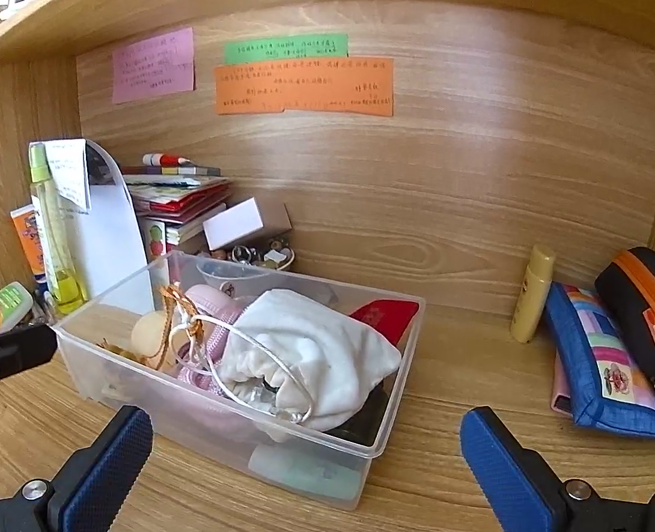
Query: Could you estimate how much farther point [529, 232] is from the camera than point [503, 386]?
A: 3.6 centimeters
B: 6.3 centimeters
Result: B
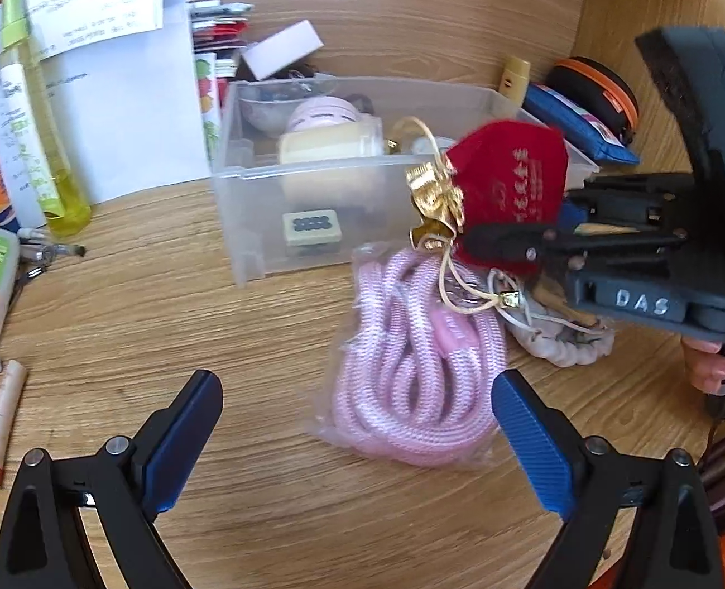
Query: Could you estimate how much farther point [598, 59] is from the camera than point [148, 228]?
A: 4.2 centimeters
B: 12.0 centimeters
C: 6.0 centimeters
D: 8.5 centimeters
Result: B
